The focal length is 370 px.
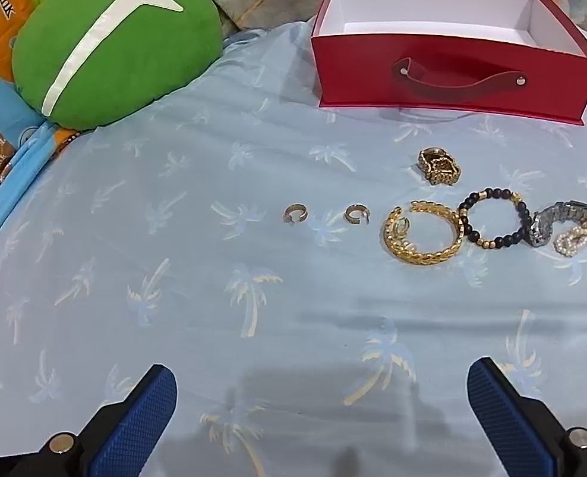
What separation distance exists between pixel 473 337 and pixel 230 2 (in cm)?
64.3

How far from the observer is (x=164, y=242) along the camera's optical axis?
302mm

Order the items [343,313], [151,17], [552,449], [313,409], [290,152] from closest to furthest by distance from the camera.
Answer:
[552,449]
[313,409]
[343,313]
[290,152]
[151,17]

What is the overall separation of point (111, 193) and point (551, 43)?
2.009ft

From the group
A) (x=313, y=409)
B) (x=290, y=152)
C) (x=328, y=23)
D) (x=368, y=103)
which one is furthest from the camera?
(x=328, y=23)

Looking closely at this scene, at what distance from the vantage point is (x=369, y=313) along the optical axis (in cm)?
22.5

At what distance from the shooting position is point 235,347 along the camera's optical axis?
225 millimetres

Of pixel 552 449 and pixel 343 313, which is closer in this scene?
pixel 552 449

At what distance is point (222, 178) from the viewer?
0.346 m

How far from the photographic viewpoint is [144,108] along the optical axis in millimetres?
519

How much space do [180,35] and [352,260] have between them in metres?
0.485

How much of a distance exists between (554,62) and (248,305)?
38.3 cm

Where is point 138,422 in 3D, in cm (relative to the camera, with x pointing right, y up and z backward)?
(-4.3, -4.9, -8.3)

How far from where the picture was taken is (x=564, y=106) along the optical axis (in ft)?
1.047

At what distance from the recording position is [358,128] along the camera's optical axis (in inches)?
14.46

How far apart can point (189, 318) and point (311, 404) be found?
0.105 meters

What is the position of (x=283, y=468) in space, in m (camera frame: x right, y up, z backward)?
(-0.007, -0.123, -0.169)

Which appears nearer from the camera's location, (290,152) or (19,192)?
(290,152)

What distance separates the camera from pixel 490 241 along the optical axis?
238 millimetres

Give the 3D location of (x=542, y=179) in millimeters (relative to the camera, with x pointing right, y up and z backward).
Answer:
(228, 58, -278)

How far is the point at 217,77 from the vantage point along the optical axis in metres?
0.510

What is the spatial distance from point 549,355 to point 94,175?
0.496m
